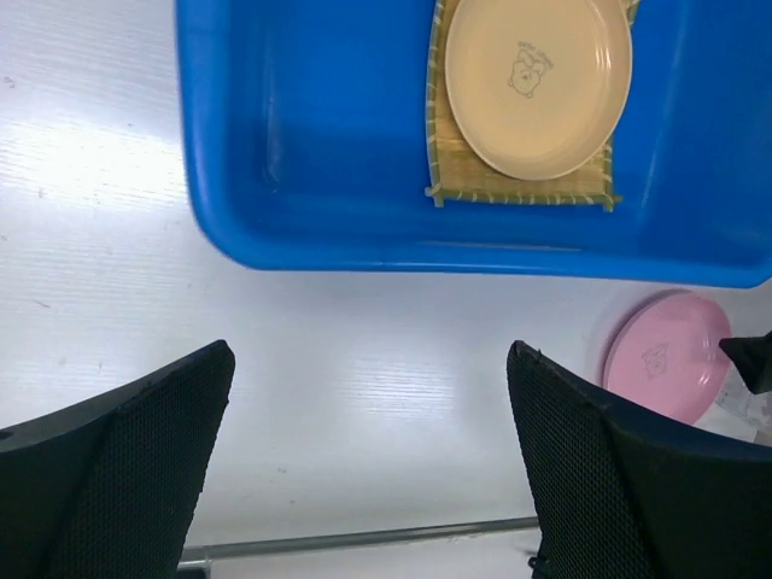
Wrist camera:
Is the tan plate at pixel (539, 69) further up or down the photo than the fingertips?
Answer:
Up
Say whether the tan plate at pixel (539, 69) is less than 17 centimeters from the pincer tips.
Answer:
No
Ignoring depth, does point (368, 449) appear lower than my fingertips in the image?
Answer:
Yes
